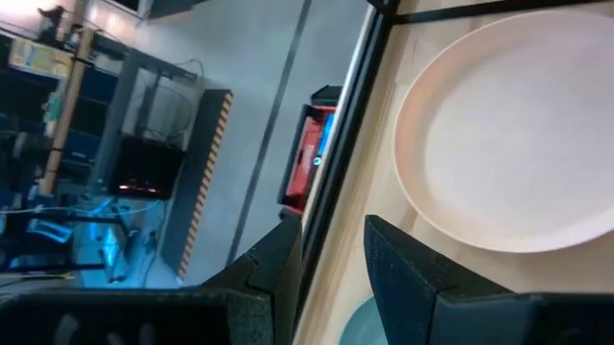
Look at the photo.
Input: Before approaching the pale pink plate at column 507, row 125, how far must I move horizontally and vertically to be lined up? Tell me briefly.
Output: 15.4 cm to the right and 0.7 cm up, roughly.
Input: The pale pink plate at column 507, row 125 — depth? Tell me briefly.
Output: About 25.4 cm from the camera.
